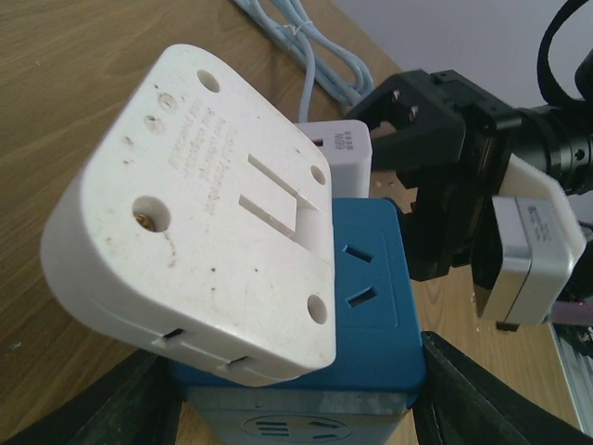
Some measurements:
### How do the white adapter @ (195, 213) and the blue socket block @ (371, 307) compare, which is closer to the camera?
white adapter

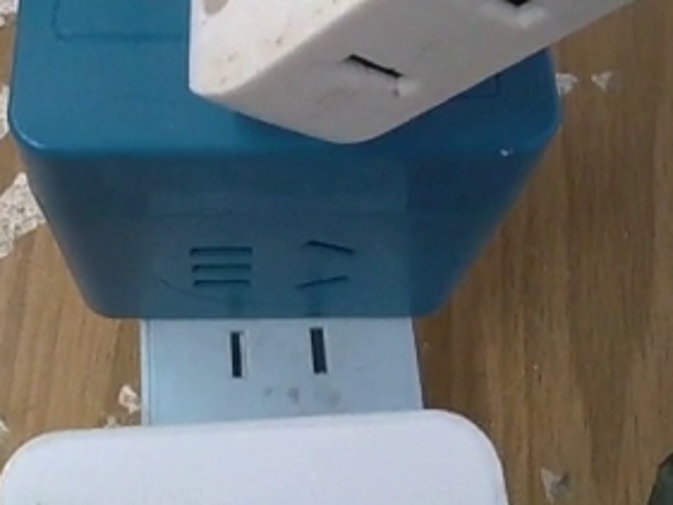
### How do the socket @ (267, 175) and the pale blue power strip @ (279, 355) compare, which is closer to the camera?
socket

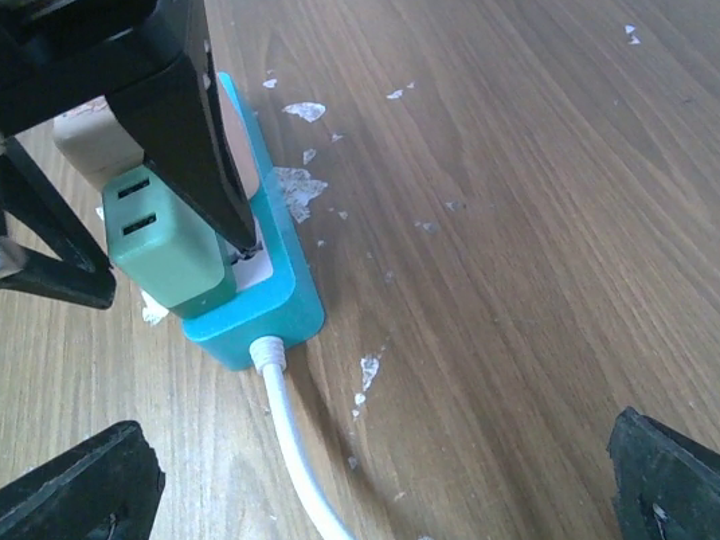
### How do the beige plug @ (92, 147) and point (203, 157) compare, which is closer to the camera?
point (203, 157)

